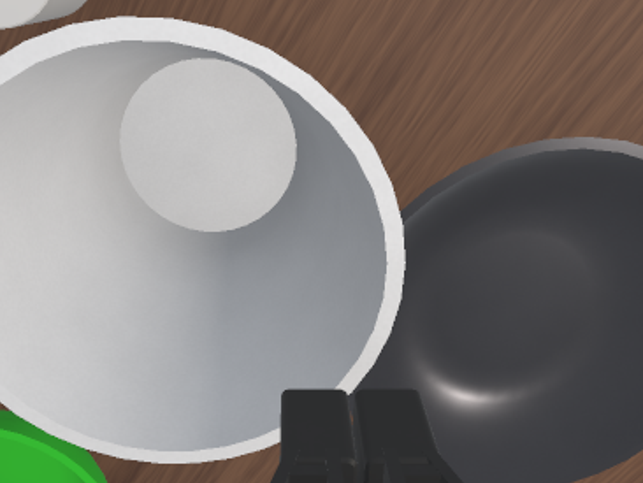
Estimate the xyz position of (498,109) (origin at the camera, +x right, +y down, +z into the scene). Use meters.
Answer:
(0.050, -0.037, 0.179)

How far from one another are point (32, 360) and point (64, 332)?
0.037 feet

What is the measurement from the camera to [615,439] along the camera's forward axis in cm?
20.3

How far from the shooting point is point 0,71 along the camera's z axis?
85mm

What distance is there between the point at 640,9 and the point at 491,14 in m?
0.040

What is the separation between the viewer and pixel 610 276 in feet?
0.652

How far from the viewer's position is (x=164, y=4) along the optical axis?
0.530 ft

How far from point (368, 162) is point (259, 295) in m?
0.065

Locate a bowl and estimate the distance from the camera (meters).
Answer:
(563, 308), 0.202 meters

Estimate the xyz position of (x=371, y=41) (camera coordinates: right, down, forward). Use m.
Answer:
(0.013, -0.054, 0.169)

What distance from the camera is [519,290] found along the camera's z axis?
0.198m

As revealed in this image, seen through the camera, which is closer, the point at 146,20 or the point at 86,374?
the point at 146,20

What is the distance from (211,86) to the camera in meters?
0.166

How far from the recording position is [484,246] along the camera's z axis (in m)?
0.191

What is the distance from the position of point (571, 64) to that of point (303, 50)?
74 millimetres

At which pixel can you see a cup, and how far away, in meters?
(153, 237), 0.169 meters

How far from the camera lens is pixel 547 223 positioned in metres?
0.190
